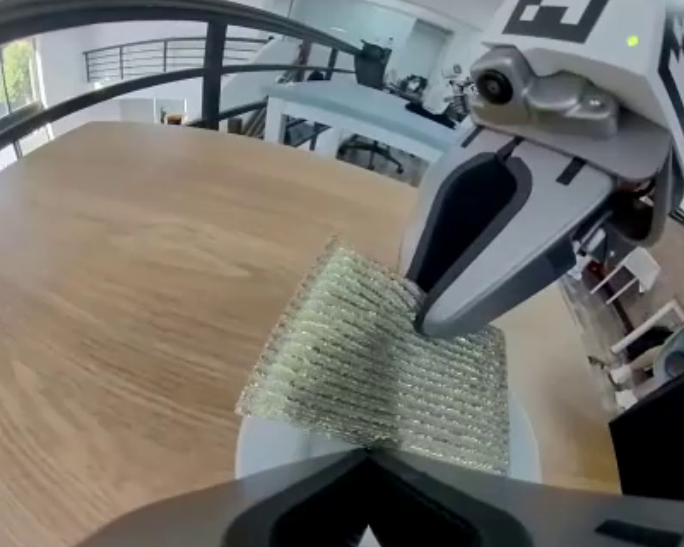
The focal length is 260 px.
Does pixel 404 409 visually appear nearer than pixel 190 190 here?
Yes

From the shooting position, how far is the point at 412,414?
95 millimetres

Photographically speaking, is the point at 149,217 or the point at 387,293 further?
the point at 149,217

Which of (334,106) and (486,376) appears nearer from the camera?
(486,376)

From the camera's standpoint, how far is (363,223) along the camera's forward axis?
256mm

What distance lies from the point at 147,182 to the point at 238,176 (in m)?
0.094

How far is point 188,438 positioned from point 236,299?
0.279 ft

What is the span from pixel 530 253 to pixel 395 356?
0.069 metres

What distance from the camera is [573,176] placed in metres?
0.081

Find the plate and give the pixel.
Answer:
(274, 441)

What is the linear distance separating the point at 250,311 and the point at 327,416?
0.294 feet

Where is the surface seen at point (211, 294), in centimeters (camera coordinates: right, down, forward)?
(-8.3, 1.1, 15.8)

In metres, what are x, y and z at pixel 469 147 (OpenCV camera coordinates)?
(0.067, -0.072, 0.131)

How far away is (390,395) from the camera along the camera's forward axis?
0.097 meters

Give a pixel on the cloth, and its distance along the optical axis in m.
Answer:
[373,368], 0.100 m

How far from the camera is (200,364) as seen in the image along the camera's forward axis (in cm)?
12.3

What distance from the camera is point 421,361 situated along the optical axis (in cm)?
10.9

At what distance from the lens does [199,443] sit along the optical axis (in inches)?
3.73

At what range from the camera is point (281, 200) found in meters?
0.252
